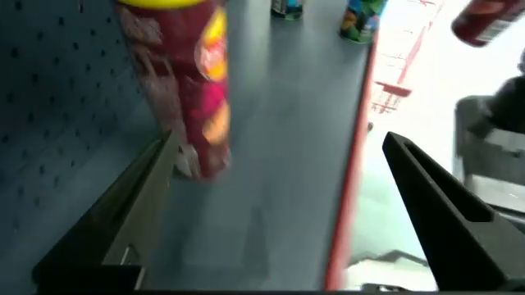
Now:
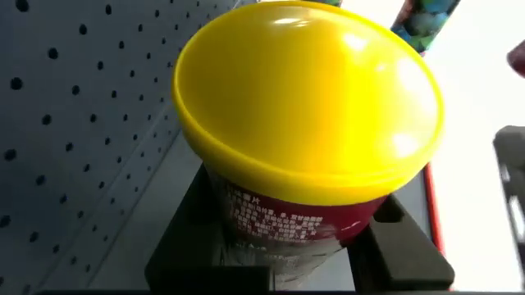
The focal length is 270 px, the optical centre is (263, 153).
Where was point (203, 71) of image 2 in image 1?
out of view
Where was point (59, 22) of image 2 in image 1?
out of view
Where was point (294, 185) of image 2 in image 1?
out of view
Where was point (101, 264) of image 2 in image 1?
[98, 142]
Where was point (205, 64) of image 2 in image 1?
out of view
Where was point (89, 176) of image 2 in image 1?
[91, 72]
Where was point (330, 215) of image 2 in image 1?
[169, 14]
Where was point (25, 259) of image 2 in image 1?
[49, 108]
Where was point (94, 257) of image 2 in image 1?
[94, 134]
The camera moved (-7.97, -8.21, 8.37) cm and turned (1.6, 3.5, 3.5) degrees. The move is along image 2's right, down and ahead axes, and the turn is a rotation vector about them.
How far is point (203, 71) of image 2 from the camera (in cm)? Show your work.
Match in image 1: out of view, so can't triangulate
Depth: about 6.1 cm
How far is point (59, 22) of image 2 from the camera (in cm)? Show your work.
Match in image 1: out of view, so can't triangulate
Depth: about 14.3 cm
